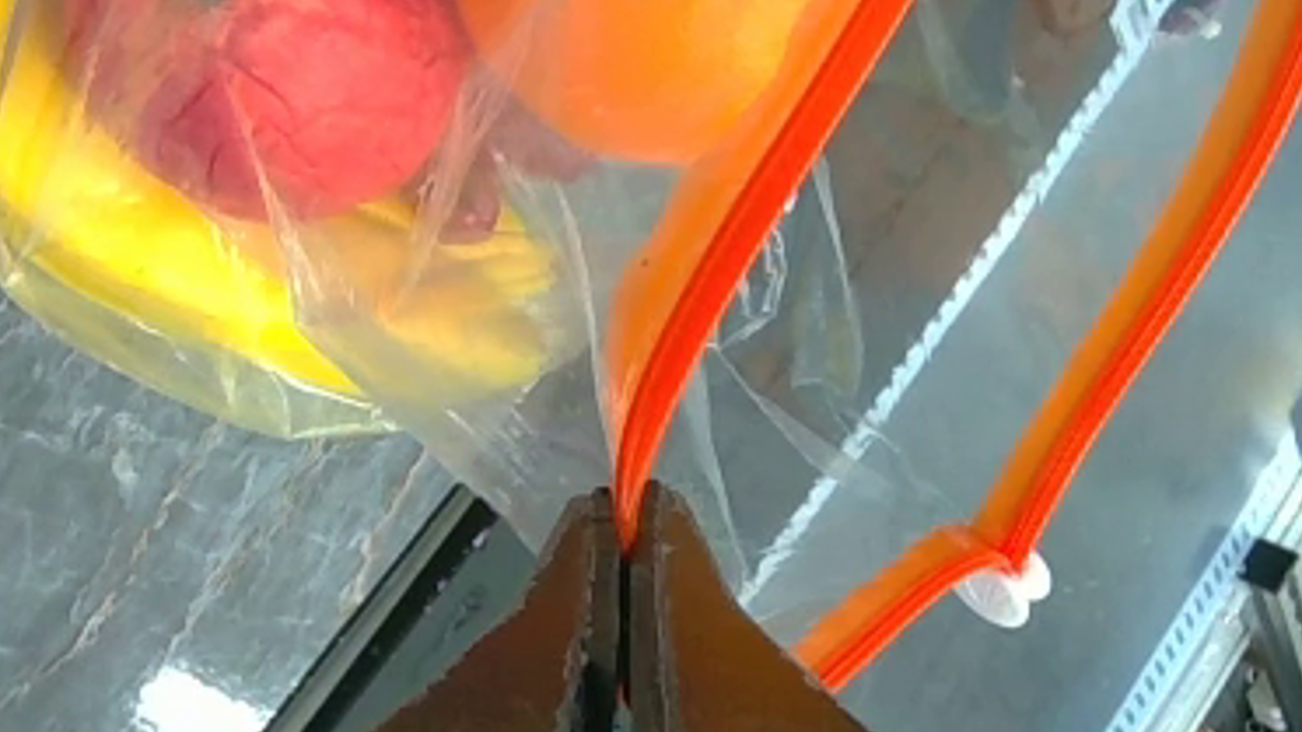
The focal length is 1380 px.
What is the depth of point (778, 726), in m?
0.086
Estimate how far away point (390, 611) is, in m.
0.391
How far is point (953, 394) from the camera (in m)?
0.548
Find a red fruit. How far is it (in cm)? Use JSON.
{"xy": [260, 29], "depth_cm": 21.2}
